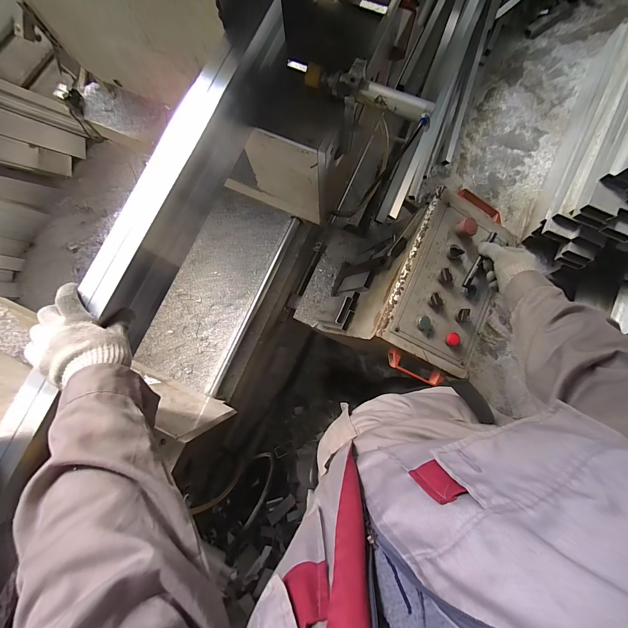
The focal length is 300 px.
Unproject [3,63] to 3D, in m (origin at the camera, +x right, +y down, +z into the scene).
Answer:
(-1.269, -1.025, 1.237)

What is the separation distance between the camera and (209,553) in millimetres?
419

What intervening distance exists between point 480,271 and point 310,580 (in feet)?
2.052

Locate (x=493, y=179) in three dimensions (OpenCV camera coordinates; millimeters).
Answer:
(923, -695, 1559)

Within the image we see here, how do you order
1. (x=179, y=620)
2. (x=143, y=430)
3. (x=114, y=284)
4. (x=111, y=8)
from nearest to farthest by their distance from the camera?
(x=179, y=620), (x=143, y=430), (x=114, y=284), (x=111, y=8)

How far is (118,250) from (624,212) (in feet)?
5.233

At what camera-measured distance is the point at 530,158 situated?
1.588m

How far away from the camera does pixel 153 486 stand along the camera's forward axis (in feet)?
0.981

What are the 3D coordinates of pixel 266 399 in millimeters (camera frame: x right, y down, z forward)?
(-181, 328, 1159)

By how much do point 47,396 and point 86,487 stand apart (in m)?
0.240

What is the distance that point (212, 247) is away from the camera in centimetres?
105.2

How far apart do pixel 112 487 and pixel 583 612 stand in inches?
13.67

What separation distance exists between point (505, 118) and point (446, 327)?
1654 mm

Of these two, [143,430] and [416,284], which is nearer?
[143,430]

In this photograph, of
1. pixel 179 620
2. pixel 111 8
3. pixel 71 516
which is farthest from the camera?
pixel 111 8

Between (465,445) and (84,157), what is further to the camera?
(84,157)

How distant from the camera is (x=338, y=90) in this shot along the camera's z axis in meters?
0.556

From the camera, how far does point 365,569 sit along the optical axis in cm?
19.0

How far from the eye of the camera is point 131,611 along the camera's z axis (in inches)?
8.88

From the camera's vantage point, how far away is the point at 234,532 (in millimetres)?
1074

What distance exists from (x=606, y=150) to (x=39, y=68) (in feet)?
7.773

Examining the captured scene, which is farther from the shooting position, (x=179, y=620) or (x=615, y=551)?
(x=179, y=620)

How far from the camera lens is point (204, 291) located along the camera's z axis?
1.033 meters
